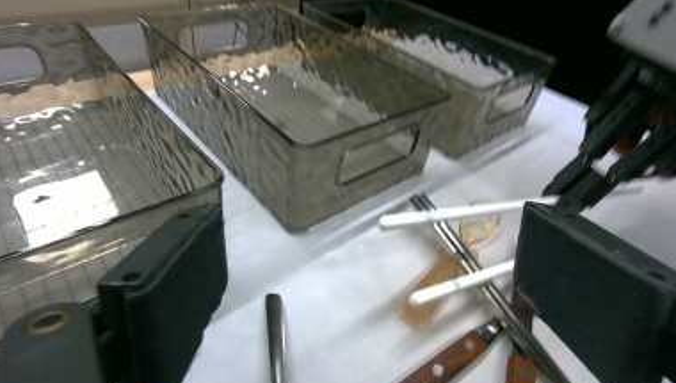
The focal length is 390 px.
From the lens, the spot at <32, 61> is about 32.8 cm away.
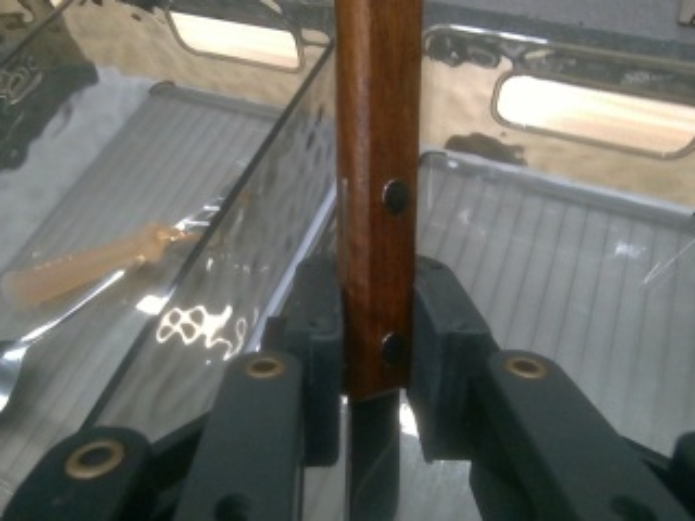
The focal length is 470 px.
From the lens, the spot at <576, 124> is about 21.7 cm away.
